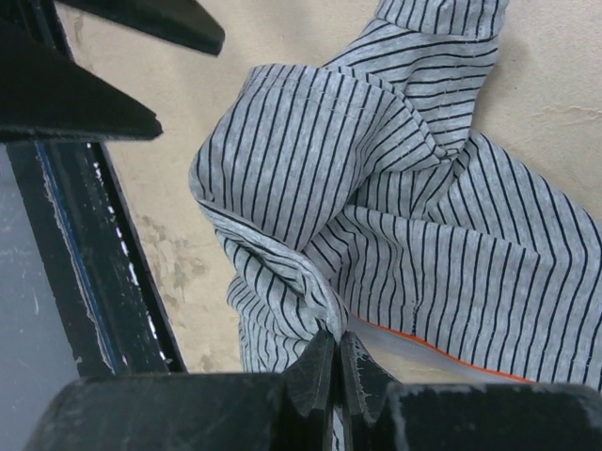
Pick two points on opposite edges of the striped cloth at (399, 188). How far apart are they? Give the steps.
Actual size ≈ 17.4 cm
Opposite edges: (195, 160), (588, 214)
Apparent size = √((588 − 195)² + (214 − 160)²) = 397 px
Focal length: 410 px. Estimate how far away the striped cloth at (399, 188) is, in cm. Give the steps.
Distance from the camera = focal length × actual size ÷ apparent size = 410 × 17.4 ÷ 397 = 18.0 cm
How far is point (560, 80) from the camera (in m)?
0.187
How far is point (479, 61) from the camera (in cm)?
17.8
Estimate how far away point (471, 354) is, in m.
0.200
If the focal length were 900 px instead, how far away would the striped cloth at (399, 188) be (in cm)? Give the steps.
Distance from the camera = focal length × actual size ÷ apparent size = 900 × 17.4 ÷ 397 = 39.4 cm
